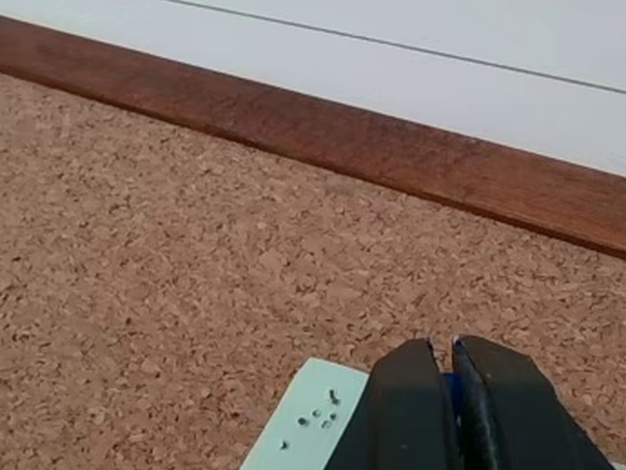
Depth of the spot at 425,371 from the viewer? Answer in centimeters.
8.5cm

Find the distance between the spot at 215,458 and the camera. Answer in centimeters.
10.3cm

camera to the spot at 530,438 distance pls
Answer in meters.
0.070m

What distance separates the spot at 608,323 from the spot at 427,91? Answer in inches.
3.4in

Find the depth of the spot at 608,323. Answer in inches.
4.3in

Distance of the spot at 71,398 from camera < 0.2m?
yes

